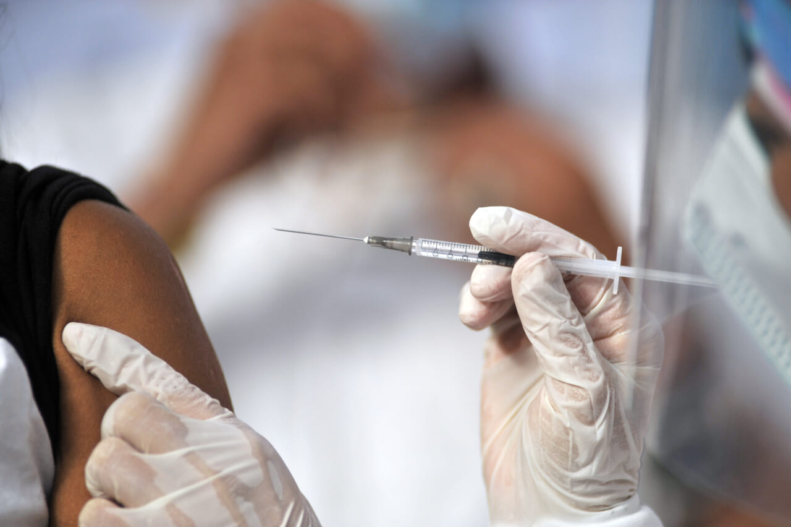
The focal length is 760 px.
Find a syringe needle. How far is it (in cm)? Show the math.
Pixel: (318, 234)
Edges: (272, 228), (364, 240)
Apparent span = √((364 - 272)² + (240 - 228)²) = 93 px
Physical span ≈ 2.8 cm
Depth = focal length · physical span / apparent span = 760 · 2.8 / 93 = 22.9 cm
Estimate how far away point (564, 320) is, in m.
0.229
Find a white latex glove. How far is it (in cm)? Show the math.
Pixel: (559, 380)
Edges: (526, 214), (585, 522)
Apparent span = √((585 - 526)² + (522 - 214)²) = 314 px
Physical span ≈ 10.0 cm
Depth = focal length · physical span / apparent span = 760 · 10.0 / 314 = 24.2 cm
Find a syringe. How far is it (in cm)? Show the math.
Pixel: (508, 260)
Edges: (277, 229), (714, 286)
Apparent span = √((714 - 277)² + (286 - 229)²) = 441 px
Physical span ≈ 13.9 cm
Depth = focal length · physical span / apparent span = 760 · 13.9 / 441 = 24.0 cm
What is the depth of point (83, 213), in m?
0.234
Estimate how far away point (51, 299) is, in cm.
22.4
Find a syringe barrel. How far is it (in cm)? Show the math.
Pixel: (460, 252)
Edges: (412, 245), (516, 260)
Apparent span = √((516 - 412)² + (260 - 245)²) = 105 px
Physical span ≈ 3.4 cm
Depth = focal length · physical span / apparent span = 760 · 3.4 / 105 = 24.6 cm
